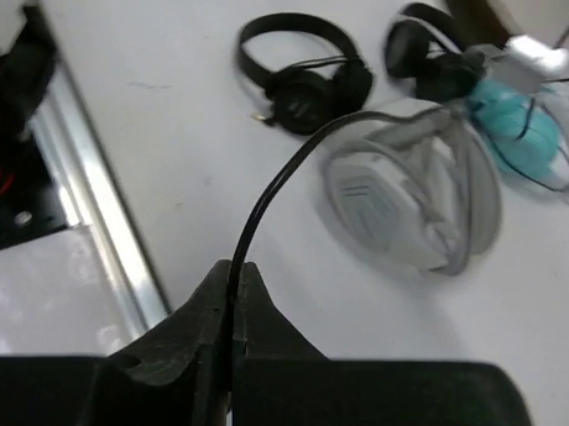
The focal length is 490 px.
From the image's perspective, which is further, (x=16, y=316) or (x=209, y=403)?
(x=16, y=316)

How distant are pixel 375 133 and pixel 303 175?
93 mm

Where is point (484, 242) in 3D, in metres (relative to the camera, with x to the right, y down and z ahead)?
(0.216, 0.032, 0.539)

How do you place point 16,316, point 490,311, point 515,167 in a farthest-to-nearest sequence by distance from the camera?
point 515,167 > point 490,311 > point 16,316

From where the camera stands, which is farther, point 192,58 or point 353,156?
point 192,58

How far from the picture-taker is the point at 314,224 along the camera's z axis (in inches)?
20.30

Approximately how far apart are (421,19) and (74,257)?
583 mm

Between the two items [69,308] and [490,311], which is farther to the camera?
[490,311]

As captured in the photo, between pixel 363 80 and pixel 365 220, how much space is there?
161mm

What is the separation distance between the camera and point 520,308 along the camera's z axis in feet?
1.882

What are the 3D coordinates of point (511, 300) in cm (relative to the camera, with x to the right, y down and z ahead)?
(26.1, 10.1, 57.3)

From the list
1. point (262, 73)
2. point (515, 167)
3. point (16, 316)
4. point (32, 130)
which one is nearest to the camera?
point (16, 316)

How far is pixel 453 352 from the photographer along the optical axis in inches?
20.34

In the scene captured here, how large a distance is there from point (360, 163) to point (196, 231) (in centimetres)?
16.8

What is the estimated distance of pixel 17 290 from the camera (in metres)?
0.379

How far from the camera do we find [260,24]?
577mm

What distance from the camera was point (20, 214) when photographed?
40.4 centimetres

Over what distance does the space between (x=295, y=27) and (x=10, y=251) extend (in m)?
0.421

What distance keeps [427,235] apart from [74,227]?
32.8 centimetres

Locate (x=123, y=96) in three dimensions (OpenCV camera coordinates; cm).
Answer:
(-16.7, -12.0, 49.2)

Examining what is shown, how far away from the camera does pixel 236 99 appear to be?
1.780 feet

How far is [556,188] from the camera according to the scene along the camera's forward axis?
640mm

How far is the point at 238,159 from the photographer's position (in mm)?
512
